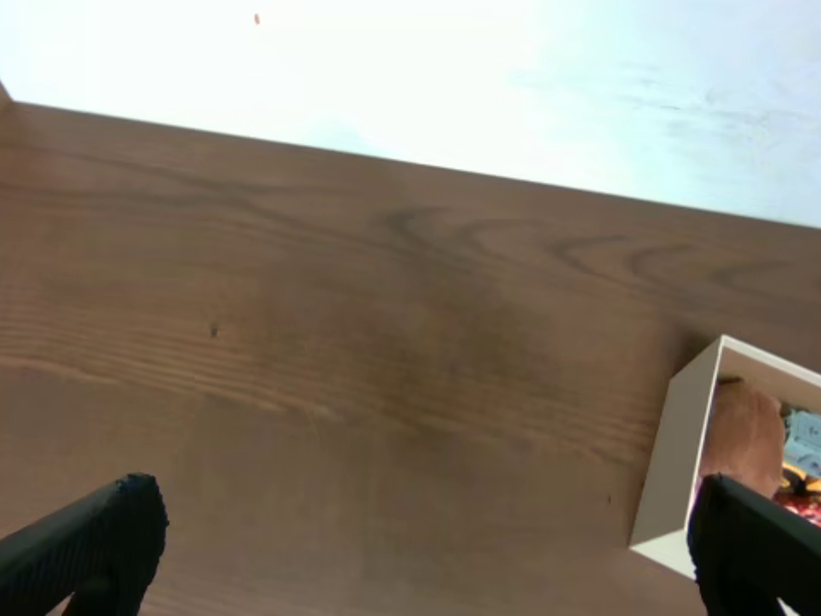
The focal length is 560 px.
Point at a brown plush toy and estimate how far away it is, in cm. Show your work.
Position in the image: (746, 433)
Opposite edges: (706, 429), (782, 445)
Span in the image = √((782 - 706)² + (445 - 429)²) = 78 px
Real span ≈ 6.5 cm
Distance = focal length × real span / span in the image = 560 × 6.5 / 78 = 46.7 cm
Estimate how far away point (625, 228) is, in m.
0.692
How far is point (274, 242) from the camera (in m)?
0.640
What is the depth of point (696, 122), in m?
0.611
